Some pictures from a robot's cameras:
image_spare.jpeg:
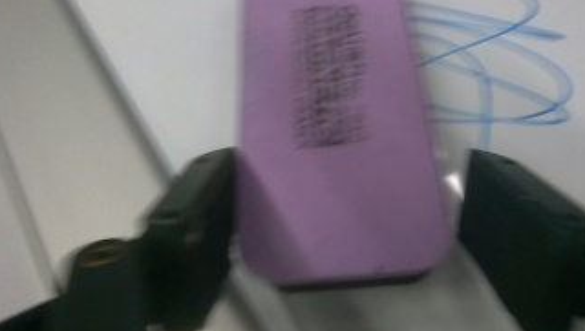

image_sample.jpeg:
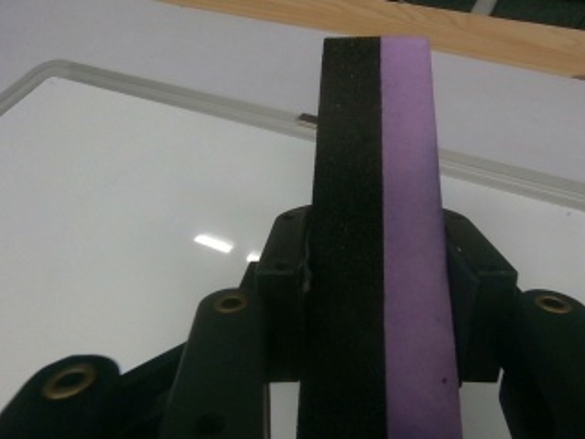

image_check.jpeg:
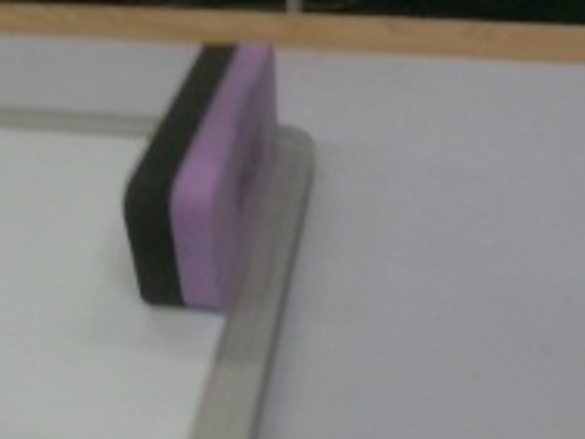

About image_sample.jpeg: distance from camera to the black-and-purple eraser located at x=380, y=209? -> 3.6 in
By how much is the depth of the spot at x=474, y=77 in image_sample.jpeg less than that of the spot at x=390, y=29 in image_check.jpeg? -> 8.2 in
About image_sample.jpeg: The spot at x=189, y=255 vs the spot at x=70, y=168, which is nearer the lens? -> The spot at x=189, y=255
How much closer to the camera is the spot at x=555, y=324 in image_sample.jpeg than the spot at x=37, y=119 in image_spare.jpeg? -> 3.8 in
